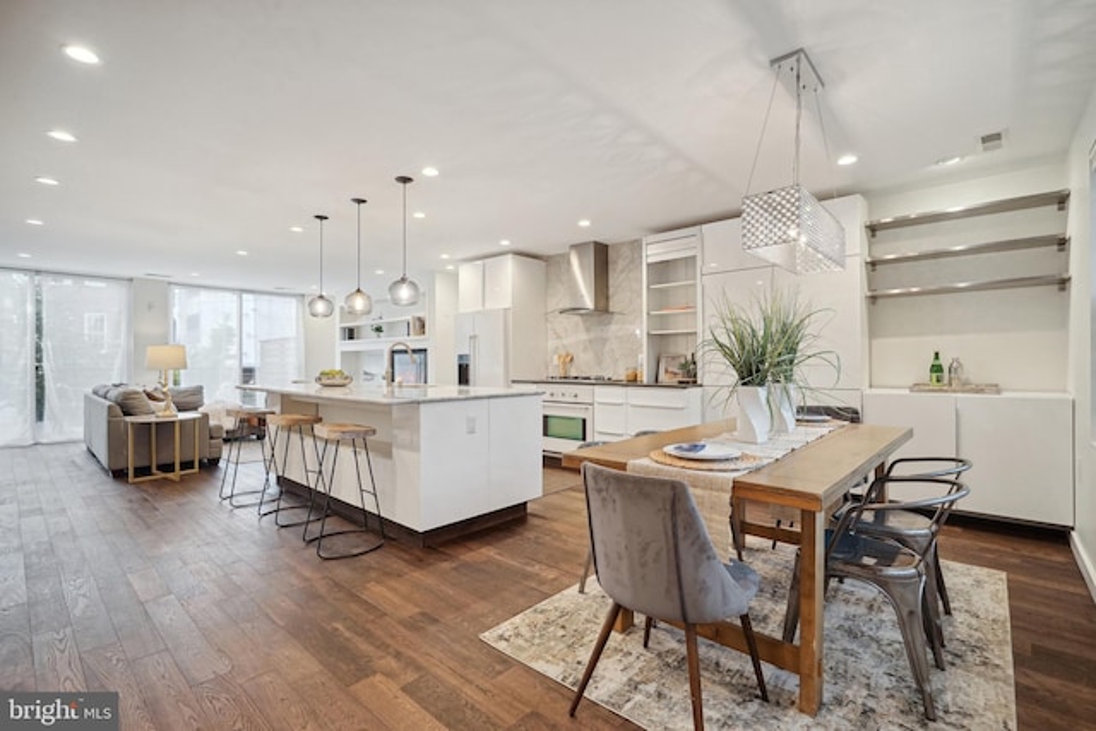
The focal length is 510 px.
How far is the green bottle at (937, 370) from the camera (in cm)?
387.8
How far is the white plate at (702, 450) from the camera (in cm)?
189.1
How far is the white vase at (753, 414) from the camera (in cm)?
218.2
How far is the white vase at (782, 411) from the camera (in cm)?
239.6
